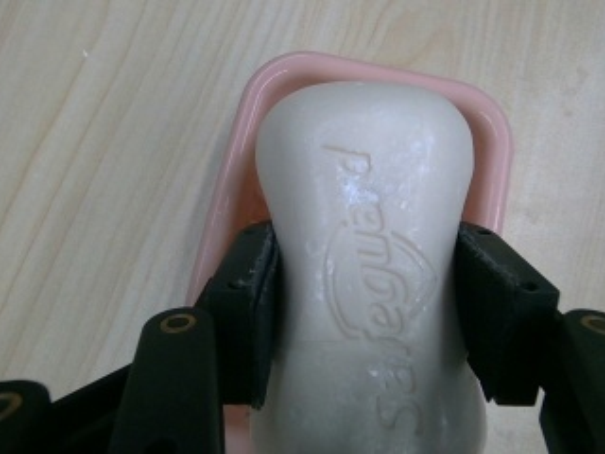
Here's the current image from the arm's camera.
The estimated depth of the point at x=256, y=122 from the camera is 12.6 cm.
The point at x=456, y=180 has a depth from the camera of 7.7 cm.
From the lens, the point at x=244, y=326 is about 6.9 cm away.
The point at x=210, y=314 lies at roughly 6.9 cm from the camera.
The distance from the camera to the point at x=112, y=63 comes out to 16.6 cm.
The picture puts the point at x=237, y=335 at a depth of 6.9 cm.
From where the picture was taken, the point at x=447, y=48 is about 15.9 cm away.
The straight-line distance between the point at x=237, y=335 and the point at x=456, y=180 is 4.9 cm.
